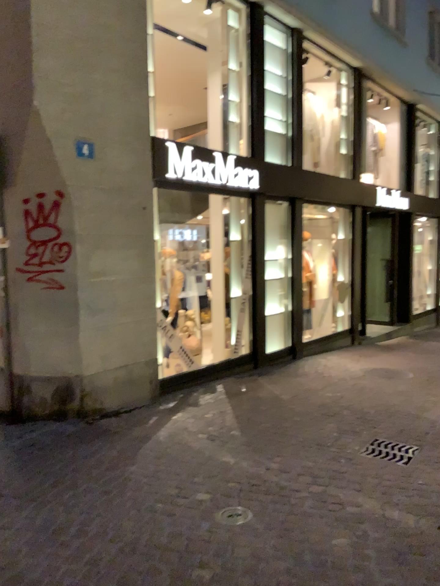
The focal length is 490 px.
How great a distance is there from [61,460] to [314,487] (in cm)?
181

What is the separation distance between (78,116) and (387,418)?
4.04 m

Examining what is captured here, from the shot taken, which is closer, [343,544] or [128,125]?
[343,544]

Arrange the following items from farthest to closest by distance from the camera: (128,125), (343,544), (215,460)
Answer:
(128,125)
(215,460)
(343,544)

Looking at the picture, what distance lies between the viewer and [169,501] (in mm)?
2971

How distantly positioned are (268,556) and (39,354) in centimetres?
302

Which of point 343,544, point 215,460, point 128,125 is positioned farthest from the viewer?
point 128,125

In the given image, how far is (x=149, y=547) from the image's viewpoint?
2484mm

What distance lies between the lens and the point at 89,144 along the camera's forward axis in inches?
179

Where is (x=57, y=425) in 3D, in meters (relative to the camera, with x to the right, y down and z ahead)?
(-1.44, 1.24, 4.34)

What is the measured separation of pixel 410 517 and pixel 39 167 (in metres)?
3.94

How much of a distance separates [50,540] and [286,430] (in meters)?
2.31

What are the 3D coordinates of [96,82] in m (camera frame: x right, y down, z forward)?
(-1.15, -1.92, 4.58)

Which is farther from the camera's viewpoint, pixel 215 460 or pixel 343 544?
pixel 215 460

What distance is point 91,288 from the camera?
4.63 metres

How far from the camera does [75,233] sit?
4.47 meters

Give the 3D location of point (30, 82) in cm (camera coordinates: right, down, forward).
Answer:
(-165, -179, 427)

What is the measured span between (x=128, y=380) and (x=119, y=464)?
1.53 metres

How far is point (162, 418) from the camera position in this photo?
14.9ft

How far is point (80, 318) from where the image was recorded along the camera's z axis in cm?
454

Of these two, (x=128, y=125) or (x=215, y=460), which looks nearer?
(x=215, y=460)

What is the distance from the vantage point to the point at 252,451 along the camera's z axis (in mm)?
3811

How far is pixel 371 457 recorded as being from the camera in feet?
12.2
